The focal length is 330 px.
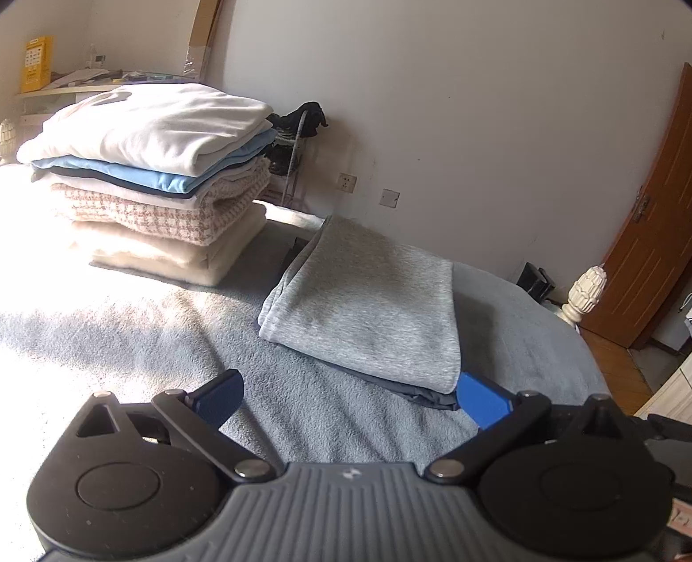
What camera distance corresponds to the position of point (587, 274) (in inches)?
25.85

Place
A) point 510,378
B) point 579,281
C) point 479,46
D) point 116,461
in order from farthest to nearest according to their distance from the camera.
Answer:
point 479,46, point 579,281, point 510,378, point 116,461

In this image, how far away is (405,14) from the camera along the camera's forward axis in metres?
1.098

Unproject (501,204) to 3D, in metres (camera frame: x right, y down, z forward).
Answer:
(0.792, -0.397, 1.533)

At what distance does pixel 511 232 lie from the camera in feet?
5.254

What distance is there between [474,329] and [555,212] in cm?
144.0

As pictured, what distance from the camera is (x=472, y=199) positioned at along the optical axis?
1543 mm

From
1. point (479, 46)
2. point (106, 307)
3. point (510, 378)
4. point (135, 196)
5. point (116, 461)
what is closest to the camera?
point (116, 461)

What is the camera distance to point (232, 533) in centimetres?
3.9

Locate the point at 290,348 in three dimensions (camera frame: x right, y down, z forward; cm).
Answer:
(-6.3, 7.5, 36.3)

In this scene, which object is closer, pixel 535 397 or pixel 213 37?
pixel 535 397

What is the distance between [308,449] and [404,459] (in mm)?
97

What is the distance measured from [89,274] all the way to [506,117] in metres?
1.644

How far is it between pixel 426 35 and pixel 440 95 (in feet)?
1.001

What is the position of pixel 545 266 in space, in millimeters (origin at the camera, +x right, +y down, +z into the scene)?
(1158, -93, 1669)

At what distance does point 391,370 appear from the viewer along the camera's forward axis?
0.327m

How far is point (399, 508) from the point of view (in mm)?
48

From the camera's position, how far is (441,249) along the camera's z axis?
5.598ft

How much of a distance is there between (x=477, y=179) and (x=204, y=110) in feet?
4.783

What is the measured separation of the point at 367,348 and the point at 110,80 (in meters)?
1.641

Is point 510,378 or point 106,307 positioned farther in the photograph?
point 510,378

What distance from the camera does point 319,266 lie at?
15.07 inches

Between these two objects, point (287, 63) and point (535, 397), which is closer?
point (535, 397)
